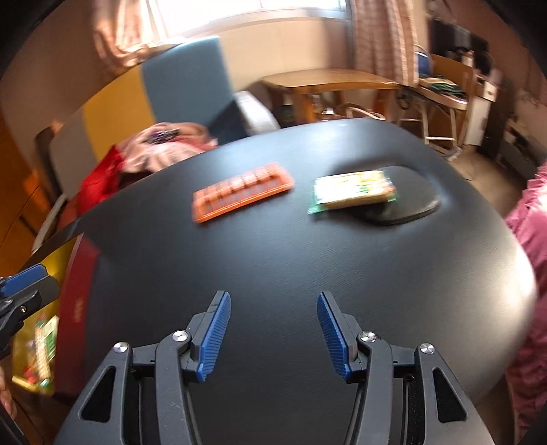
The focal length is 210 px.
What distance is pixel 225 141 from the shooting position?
34.19 inches

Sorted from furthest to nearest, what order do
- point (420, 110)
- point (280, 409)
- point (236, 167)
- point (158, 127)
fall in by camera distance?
point (420, 110) → point (158, 127) → point (236, 167) → point (280, 409)

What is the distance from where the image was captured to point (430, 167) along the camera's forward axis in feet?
0.904

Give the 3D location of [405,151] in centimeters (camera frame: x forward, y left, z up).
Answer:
(31.2, -25.0, 16.6)

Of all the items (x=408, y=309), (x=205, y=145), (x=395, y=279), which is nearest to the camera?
(x=408, y=309)

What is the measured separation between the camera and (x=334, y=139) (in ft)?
1.177

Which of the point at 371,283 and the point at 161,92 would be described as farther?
the point at 161,92

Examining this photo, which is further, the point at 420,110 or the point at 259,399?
the point at 420,110

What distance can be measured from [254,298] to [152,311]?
12.4cm

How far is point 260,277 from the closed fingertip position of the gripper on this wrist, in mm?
81

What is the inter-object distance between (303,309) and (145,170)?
56.9cm

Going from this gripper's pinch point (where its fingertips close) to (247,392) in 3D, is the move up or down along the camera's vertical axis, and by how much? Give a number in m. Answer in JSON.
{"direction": "down", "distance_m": 0.090}

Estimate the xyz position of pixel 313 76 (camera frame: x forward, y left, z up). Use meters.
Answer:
(0.728, -0.184, 0.735)

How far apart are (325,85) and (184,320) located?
0.819 metres

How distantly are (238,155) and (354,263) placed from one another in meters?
0.296

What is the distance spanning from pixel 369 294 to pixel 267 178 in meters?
0.207

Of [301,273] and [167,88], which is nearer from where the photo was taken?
[301,273]

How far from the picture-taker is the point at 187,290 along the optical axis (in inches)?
8.44

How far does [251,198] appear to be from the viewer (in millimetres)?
278

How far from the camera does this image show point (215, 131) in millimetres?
831

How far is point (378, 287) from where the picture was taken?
17.8 centimetres

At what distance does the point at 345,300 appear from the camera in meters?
0.178

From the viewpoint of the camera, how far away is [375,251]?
0.203 meters

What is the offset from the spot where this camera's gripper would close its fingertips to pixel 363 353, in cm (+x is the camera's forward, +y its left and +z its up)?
(-5.9, -3.5, -0.9)

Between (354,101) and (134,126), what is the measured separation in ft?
4.353

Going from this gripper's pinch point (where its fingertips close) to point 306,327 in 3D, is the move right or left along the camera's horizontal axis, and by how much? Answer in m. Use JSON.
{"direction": "right", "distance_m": 0.028}

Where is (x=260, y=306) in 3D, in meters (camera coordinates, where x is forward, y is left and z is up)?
(0.190, 0.012, -0.062)
